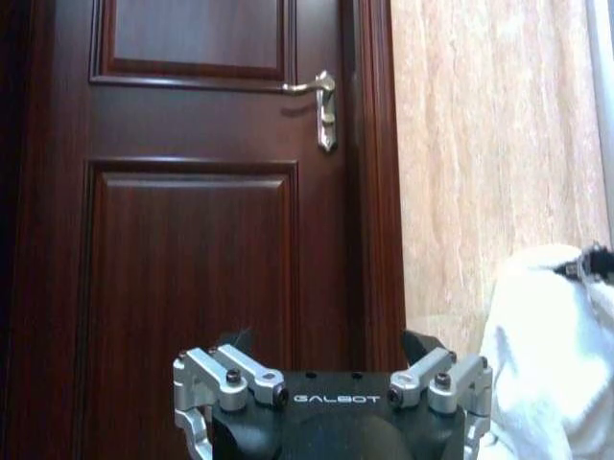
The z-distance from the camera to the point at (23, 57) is 60.0 cm.
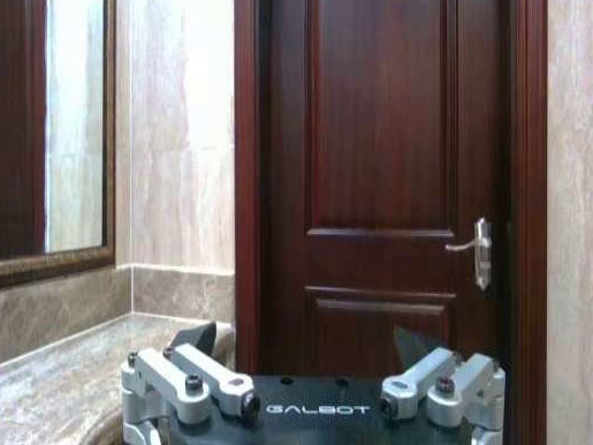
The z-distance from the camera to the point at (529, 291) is 88.6 cm.
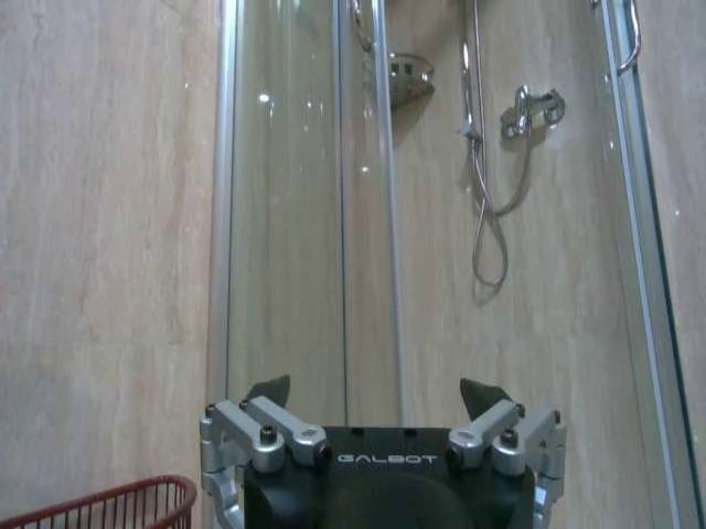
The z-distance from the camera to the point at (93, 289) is 64.1 cm.
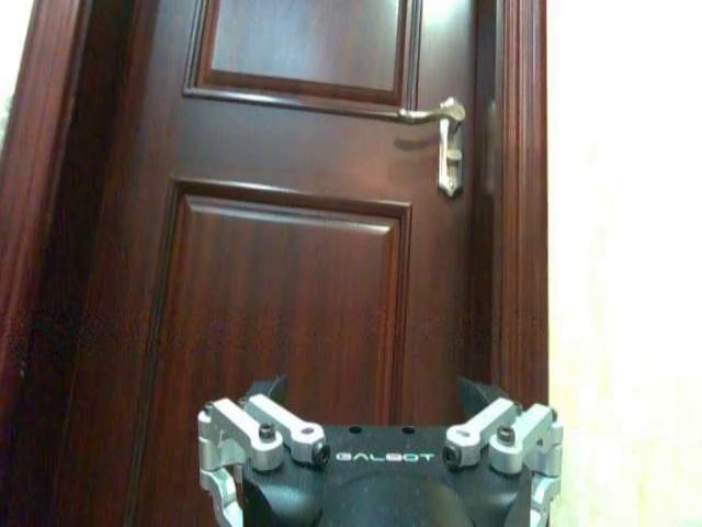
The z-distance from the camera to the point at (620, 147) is 54.8 cm.
